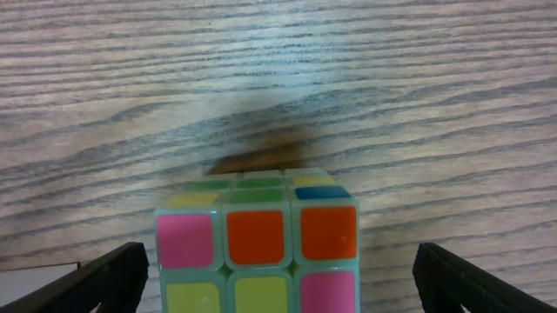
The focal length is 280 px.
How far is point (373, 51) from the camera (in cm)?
12.4
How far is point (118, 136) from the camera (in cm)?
12.8
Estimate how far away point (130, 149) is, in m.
0.128
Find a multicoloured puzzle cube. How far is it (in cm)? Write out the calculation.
Position in the image: (258, 234)
Edge pixels: (157, 240), (358, 240)
Size in the image = 358 - 157 = 201 px
Real size: about 5.3 cm
Depth = focal length * real size / size in the image = 280 * 5.3 / 201 = 7.4 cm
